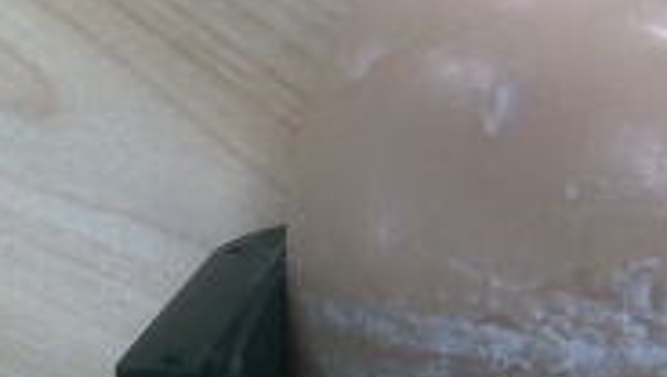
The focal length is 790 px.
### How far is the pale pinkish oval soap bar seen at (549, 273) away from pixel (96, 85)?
About 2.5 inches apart.

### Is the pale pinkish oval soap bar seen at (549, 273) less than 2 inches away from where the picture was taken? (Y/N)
N

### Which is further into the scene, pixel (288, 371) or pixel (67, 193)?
Pixel (67, 193) lies farther out.

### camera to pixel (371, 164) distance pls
Roughly 3.0 inches from the viewpoint.

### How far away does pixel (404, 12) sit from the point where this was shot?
Roughly 2.9 inches from the viewpoint.

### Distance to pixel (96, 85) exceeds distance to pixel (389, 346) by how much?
My estimate is 1.2 inches.

